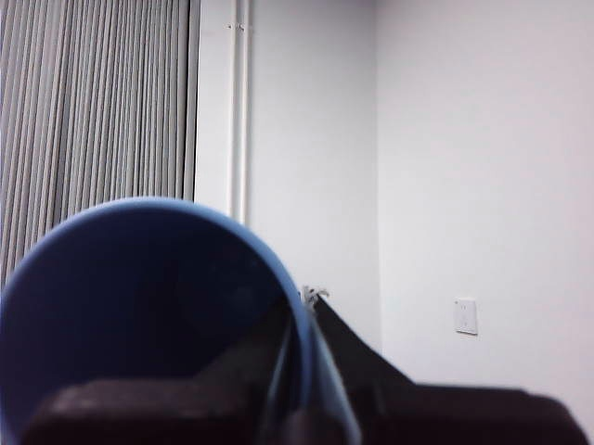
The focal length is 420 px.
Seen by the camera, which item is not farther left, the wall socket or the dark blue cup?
The wall socket

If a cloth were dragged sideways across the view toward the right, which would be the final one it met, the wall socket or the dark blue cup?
The wall socket

